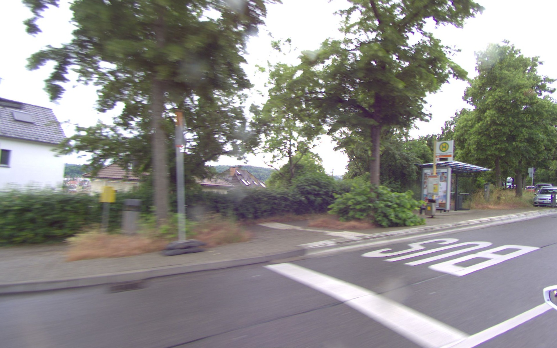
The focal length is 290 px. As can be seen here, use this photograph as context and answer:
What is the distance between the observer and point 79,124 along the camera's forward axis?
11545mm

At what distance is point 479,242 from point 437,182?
26.3ft

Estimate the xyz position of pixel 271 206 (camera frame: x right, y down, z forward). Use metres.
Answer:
(-0.41, 1.31, 13.06)

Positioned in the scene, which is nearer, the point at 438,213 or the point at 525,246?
the point at 525,246

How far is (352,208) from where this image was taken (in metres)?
10.4

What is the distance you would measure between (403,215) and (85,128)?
43.5 feet

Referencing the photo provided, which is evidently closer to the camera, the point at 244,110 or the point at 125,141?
the point at 125,141

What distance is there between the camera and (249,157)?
11.5 metres

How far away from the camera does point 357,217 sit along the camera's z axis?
10.3m

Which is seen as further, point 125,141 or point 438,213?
point 438,213

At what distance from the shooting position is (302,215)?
13.1m

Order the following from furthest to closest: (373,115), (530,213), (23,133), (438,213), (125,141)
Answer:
(23,133) > (530,213) > (438,213) > (125,141) > (373,115)

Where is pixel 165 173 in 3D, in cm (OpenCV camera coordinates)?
(-282, -6, 698)

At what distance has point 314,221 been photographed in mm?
10770

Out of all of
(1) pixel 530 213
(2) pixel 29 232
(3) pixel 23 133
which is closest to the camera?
(2) pixel 29 232

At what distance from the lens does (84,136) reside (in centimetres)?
1170

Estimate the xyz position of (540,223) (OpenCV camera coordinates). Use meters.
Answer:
(10.01, 1.74, 10.99)

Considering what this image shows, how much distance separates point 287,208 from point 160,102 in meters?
8.26

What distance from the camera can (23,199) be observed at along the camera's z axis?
8.44 m

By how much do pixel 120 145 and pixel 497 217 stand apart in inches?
637

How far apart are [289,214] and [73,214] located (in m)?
8.13

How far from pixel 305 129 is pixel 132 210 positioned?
831cm

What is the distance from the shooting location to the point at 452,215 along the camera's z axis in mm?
12494
